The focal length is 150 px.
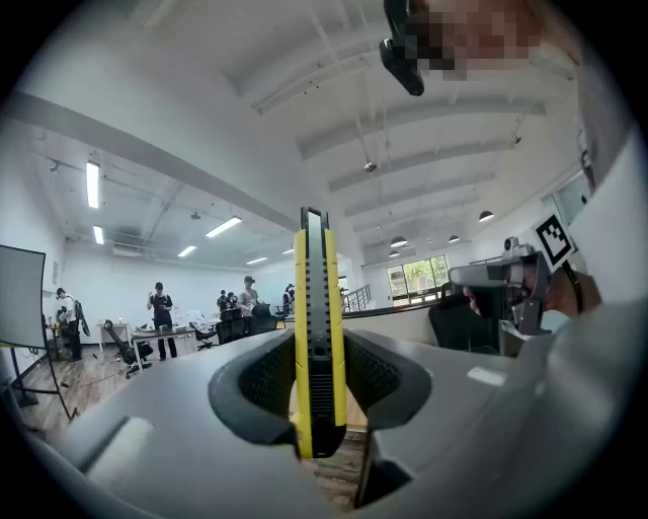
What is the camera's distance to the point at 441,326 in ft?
2.82

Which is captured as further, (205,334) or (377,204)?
(377,204)

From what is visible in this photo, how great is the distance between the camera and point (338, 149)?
9.263 feet

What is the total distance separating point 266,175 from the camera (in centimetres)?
157.8

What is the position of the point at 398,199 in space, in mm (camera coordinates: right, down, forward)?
(2687, -1995, 4807)

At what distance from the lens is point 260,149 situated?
151.8 centimetres

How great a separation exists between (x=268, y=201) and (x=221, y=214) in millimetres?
3376

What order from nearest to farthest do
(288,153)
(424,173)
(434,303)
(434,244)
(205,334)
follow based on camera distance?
(434,303)
(288,153)
(205,334)
(424,173)
(434,244)

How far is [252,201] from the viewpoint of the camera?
1381mm

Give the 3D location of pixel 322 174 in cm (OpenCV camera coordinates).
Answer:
(2.7, -203.8, 354.3)

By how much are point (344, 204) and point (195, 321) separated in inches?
230.46

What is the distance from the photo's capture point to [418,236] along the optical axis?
716.5 cm

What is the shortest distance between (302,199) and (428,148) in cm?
356.6

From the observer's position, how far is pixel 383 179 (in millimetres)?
3970

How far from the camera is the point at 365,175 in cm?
371.9

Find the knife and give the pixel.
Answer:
[319, 336]

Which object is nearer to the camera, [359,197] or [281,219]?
[281,219]

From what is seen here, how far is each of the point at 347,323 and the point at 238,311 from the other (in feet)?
5.48
